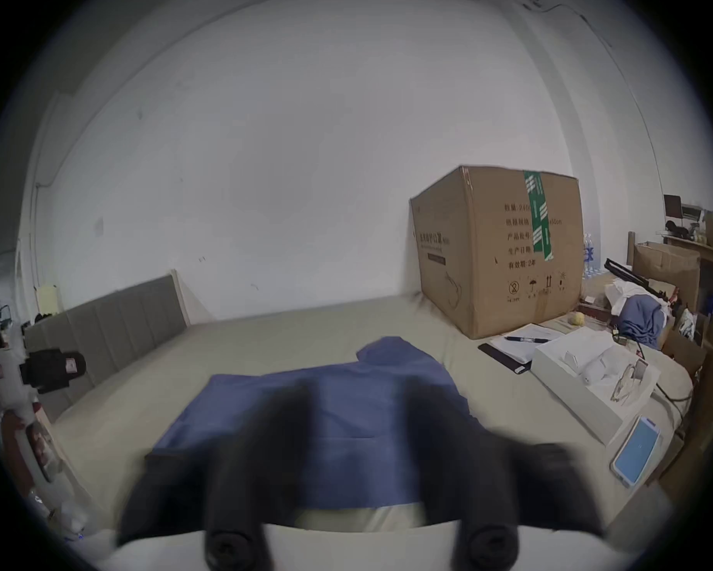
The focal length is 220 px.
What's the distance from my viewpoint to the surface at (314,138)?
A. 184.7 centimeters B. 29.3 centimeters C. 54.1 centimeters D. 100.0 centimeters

D.

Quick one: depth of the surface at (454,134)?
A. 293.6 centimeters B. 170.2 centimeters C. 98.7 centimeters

C.

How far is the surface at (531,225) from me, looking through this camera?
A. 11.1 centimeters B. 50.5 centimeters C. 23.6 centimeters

B.

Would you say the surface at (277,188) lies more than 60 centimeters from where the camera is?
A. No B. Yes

B.

